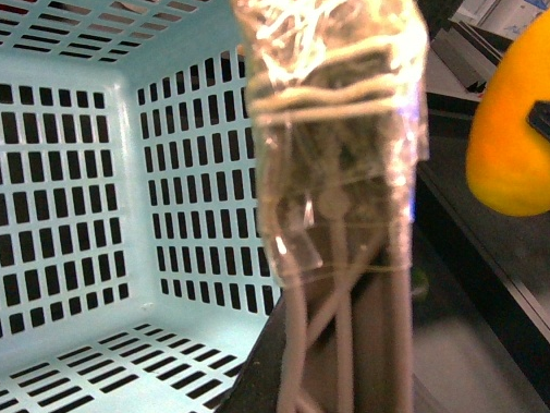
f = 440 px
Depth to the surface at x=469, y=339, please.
762 millimeters.
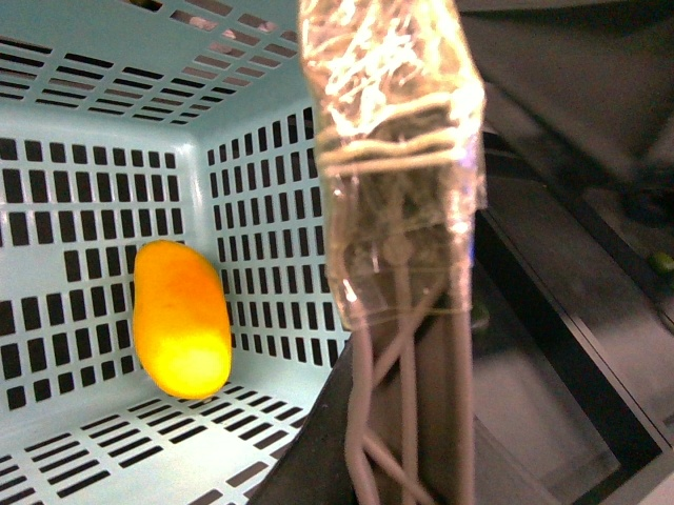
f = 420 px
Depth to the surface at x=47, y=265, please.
270 millimeters.
